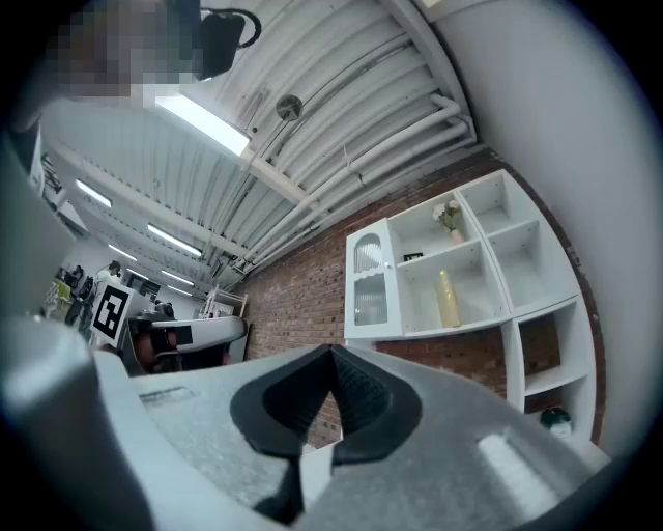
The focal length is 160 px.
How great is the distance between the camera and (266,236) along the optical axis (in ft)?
7.184

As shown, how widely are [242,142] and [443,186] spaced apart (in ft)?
5.823

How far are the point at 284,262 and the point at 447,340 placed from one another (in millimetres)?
2338

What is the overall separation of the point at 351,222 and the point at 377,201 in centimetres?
36.5

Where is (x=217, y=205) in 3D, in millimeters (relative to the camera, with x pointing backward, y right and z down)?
(-2207, -1946, -985)

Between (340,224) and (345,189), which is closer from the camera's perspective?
(345,189)

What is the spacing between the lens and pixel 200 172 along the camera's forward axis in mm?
1646

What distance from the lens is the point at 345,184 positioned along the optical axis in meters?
1.549

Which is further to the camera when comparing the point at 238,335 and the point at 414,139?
the point at 414,139

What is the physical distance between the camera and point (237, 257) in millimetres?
3425

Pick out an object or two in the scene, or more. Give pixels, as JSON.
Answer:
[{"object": "shelf", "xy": [522, 259]}]

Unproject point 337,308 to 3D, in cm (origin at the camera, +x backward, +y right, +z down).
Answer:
(-134.4, 4.3, 39.0)

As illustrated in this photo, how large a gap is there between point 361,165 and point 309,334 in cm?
163.5

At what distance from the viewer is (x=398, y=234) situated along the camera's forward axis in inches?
39.58

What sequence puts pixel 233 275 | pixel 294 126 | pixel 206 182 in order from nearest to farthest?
pixel 294 126 → pixel 206 182 → pixel 233 275

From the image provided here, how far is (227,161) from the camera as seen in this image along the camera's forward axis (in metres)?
1.562

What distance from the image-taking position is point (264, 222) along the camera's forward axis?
2.551 m

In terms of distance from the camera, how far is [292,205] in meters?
2.210
